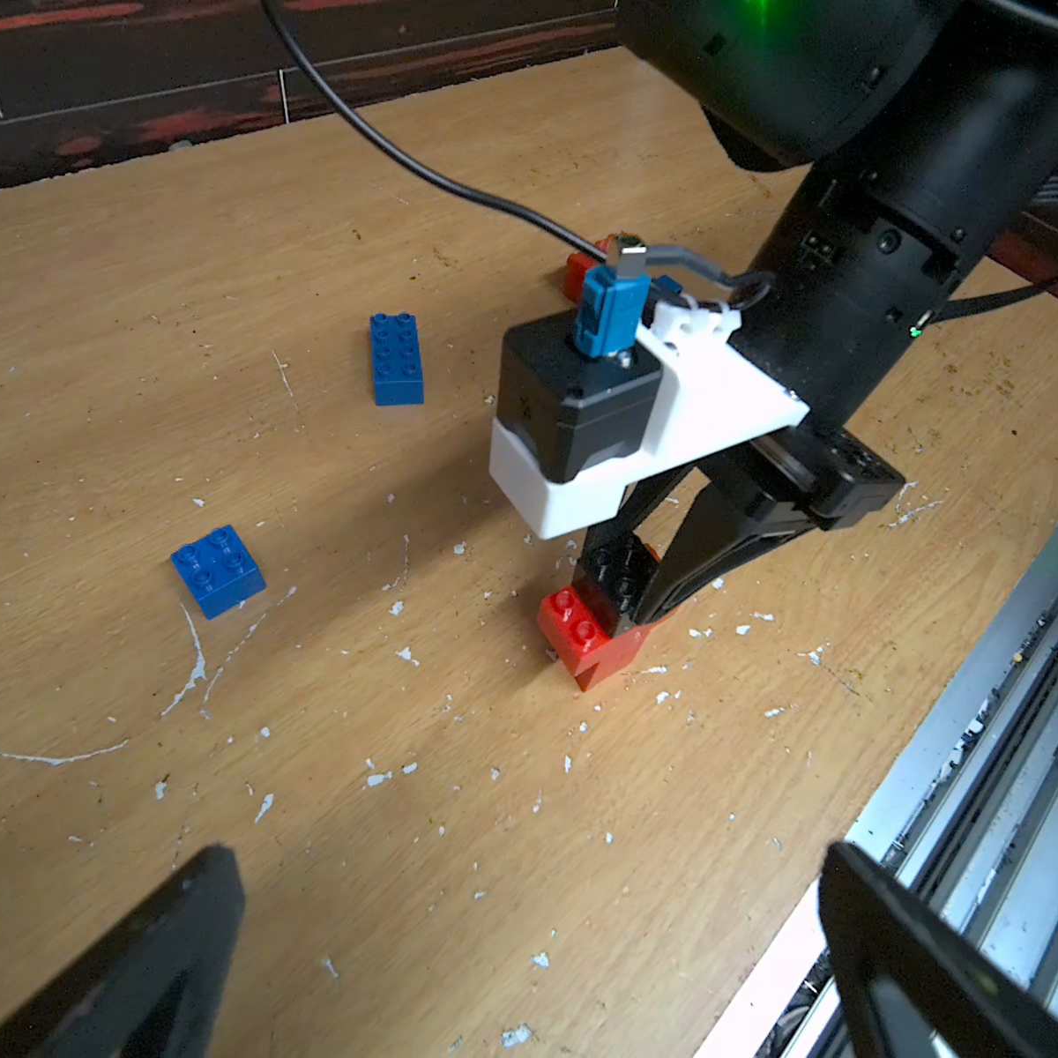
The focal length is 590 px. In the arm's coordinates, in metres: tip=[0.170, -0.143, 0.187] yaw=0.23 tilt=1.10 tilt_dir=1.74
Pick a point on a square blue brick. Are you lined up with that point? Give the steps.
Square blue brick: pixel (216, 567)
Spot straight below the gripper: (456, 943)
Offset right in the image ≈ -0.130 m
Offset up in the image ≈ 0.147 m
Image right, in the arm's axes = (cos(yaw), sin(yaw)) = (cos(0.23), sin(0.23)) = (0.974, 0.228)
Image up, in the arm's axes = (-sin(yaw), cos(yaw)) = (-0.228, 0.974)
Move = offset right * image right + offset up * image up = -0.130 * (0.974, 0.228) + 0.147 * (-0.228, 0.974) = (-0.160, 0.114) m
Target = tip + move = (0.170, -0.143) + (-0.160, 0.114) = (0.010, -0.029) m
Distance to move = sqrt((-0.160)^2 + 0.114^2) = 0.196 m
Lined up (within 0.02 m)? 0.196 >= 0.02, so no
